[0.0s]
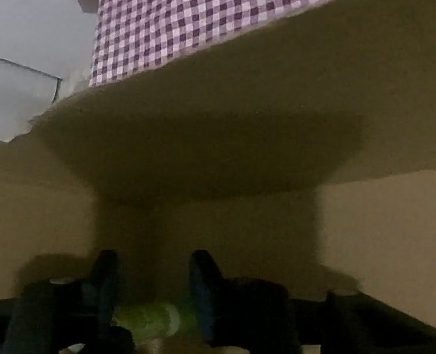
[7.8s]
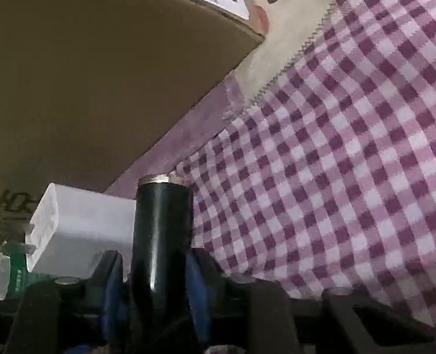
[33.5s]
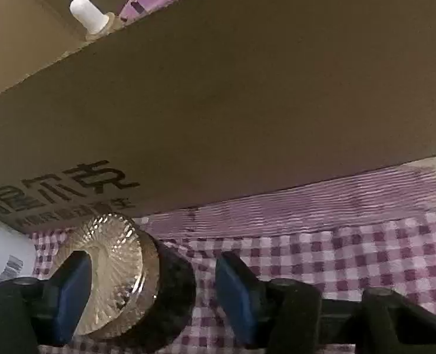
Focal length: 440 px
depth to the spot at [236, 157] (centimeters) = 19.8
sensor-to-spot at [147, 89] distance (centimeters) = 16.3
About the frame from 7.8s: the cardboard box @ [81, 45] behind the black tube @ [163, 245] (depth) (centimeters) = 3.3
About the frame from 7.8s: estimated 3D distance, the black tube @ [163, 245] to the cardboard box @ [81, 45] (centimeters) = 8.9
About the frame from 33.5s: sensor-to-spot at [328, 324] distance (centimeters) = 9.1
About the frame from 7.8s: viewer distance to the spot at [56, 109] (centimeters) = 19.8
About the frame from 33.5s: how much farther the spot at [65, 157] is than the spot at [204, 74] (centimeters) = 5.6
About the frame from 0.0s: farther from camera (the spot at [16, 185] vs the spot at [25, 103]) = spot at [25, 103]
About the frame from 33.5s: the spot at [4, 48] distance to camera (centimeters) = 34.6
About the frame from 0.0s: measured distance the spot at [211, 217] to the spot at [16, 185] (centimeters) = 8.7
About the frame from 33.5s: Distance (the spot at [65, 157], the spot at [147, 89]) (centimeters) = 7.1
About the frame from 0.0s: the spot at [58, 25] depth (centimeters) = 97.6
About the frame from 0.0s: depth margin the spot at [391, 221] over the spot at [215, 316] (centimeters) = 6.5
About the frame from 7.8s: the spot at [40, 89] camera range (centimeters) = 18.5
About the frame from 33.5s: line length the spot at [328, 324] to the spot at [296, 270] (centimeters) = 10.1
